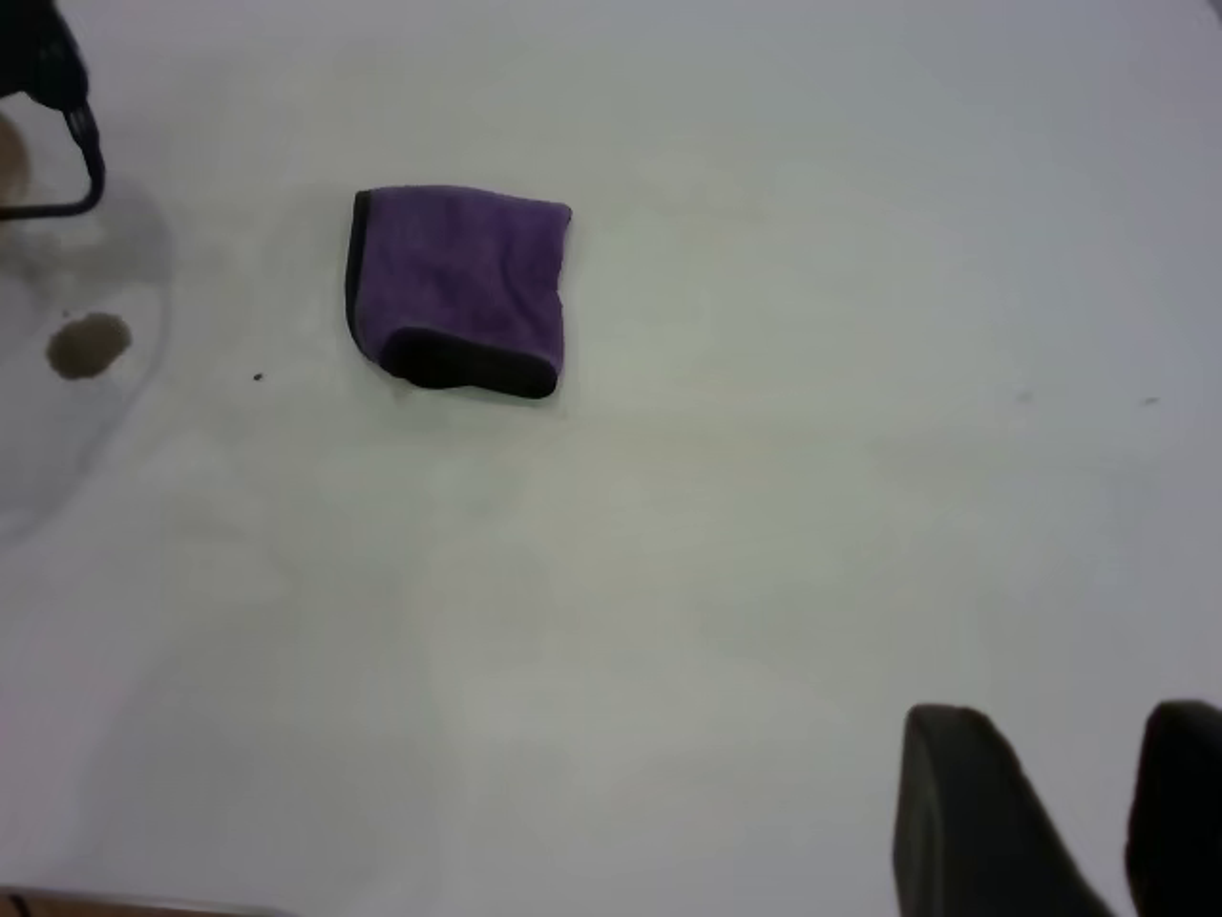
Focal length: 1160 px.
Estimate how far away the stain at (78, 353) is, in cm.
56.5
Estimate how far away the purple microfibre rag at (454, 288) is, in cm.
58.5
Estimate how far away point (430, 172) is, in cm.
63.4
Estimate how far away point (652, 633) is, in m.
0.499
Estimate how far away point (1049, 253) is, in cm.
60.4
